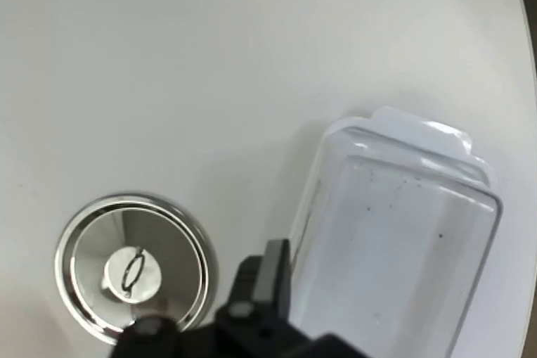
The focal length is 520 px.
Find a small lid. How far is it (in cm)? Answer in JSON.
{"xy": [133, 261], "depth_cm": 31.6}
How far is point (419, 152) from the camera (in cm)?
29.9
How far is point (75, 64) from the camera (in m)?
0.302
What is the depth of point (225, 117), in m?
0.304
